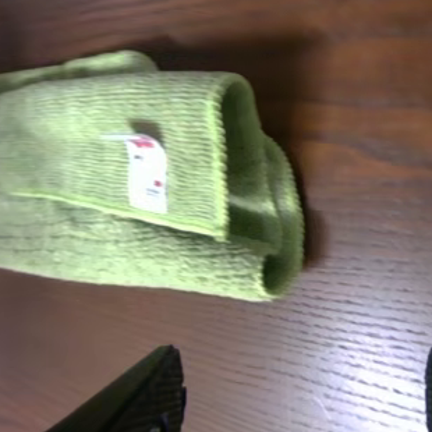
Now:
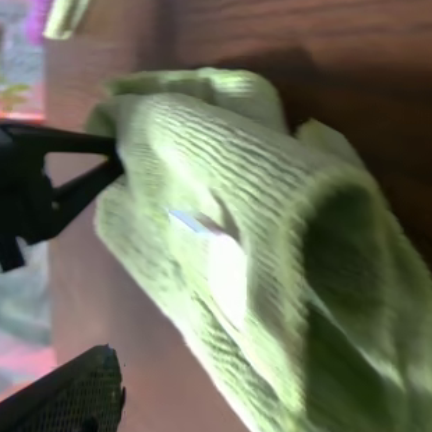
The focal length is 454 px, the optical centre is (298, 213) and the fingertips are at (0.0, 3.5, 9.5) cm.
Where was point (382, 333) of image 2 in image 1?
[263, 180]
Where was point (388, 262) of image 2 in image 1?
[260, 136]
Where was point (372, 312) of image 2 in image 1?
[254, 168]
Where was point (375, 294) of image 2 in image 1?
[255, 157]
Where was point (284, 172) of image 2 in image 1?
[201, 80]
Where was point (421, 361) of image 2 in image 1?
[285, 195]
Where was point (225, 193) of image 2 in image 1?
[152, 109]
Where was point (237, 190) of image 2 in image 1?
[169, 99]
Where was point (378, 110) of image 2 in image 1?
[232, 66]
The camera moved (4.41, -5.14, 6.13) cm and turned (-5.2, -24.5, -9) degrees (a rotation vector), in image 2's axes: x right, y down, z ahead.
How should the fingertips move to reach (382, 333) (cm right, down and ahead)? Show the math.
Match in image 1: (263, 180)
Lens distortion: small
Corrected for the turn = (263, 180) rotated by (5.2, 24.5, 9) degrees = (474, 145)
Disparity in y = 145 − 333 = -188 px
Pixels from centre = 145 − 213 = -68 px
Depth = (focal length × move down − pixels from centre × move ahead) ÷ disparity = (454 × (-5.14) − (-68) × 6.13) ÷ (-188) = (-2333.56 − (-416.84)) ÷ (-188) = -1916.72 ÷ (-188) = 10.2 cm
Right of the camera = (x − centre x) × depth ÷ focal length = (382 − 298) × 10.2 ÷ 454 = 1.9 cm
Down from the camera = (y − centre y) × depth ÷ focal length = (333 − 213) × 10.2 ÷ 454 = 2.7 cm
Offset = (right, down, depth) − fingertips = (1.9, 2.7, 10.2) − (0.0, 3.5, 9.5) = (1.9, -0.8, 0.7) cm
Would the fingertips close on that exact spot? maybe
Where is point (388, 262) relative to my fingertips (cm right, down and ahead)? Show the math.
Match in image 1: (260, 136)
Lens distortion: small
Corrected for the turn = (260, 136) rotated by (5.2, 24.5, 9) degrees = (479, 97)
Disparity in y = 97 − 262 = -165 px
Pixels from centre = 97 − 213 = -116 px
Depth = (focal length × move down − pixels from centre × move ahead) ÷ disparity = (454 × (-5.14) − (-116) × 6.13) ÷ (-165) = (-2333.56 − (-711.08)) ÷ (-165) = -1622.48 ÷ (-165) = 9.8 cm
Right of the camera = (x − centre x) × depth ÷ focal length = (388 − 298) × 9.8 ÷ 454 = 1.9 cm
Down from the camera = (y − centre y) × depth ÷ focal length = (262 − 213) × 9.8 ÷ 454 = 1.1 cm
Offset = (right, down, depth) − fingertips = (1.9, 1.1, 9.8) − (0.0, 3.5, 9.5) = (1.9, -2.4, 0.3) cm
Would the fingertips close on that exact spot? no
